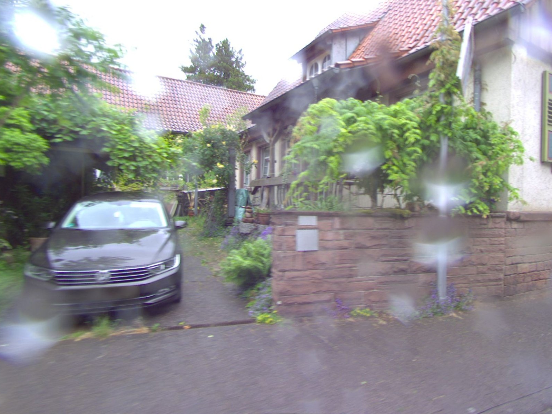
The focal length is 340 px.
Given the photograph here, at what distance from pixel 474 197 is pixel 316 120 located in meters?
2.46

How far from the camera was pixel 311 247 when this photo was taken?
14.1 ft

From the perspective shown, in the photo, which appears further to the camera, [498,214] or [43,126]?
[43,126]

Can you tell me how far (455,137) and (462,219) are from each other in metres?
1.18

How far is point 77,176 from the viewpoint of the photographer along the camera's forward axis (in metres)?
8.67

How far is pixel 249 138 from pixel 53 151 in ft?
22.4

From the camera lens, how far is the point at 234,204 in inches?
468

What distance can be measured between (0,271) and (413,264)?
19.7 ft

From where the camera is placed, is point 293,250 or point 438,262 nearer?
point 293,250

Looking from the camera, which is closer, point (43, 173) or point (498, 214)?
point (498, 214)

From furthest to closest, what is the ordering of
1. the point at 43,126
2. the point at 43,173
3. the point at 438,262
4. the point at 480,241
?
the point at 43,173
the point at 43,126
the point at 480,241
the point at 438,262

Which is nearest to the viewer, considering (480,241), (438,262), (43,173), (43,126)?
(438,262)

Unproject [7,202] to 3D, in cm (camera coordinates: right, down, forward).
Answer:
(-525, -8, 689)

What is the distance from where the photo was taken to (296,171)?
7552 mm

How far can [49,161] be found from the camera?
26.5 feet

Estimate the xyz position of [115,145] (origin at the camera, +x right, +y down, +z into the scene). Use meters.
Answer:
(-3.17, -1.16, 6.90)

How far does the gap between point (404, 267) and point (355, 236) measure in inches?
35.5

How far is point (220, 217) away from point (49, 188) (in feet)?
17.2

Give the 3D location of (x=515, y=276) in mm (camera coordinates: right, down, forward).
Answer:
(3901, 1092, 5346)

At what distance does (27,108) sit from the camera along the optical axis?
21.1ft

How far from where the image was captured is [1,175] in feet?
23.9

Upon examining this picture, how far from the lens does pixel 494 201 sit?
5.30 meters

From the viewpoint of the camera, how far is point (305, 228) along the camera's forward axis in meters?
4.24
